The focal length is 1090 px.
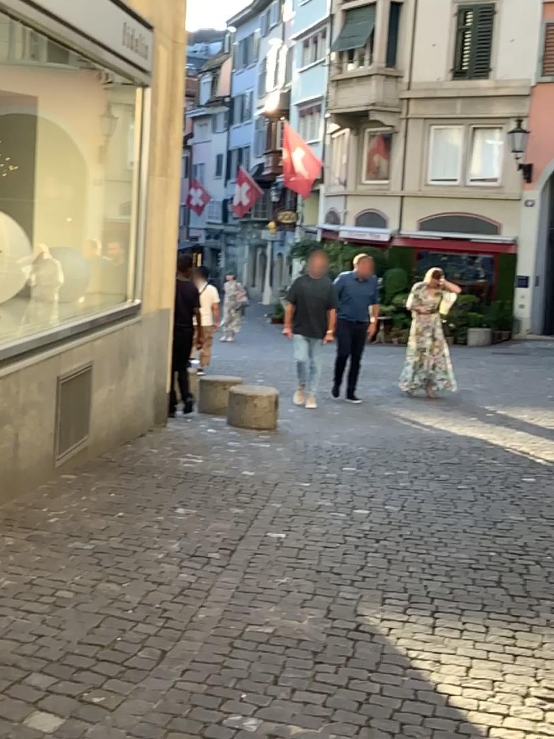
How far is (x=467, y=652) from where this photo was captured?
4252 mm

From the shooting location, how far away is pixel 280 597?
4.77 meters

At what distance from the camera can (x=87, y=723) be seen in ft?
10.8

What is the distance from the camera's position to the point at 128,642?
4028 millimetres

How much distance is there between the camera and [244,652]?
406 cm

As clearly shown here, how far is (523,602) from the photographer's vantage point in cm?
493

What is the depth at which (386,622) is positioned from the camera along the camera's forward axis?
14.9ft
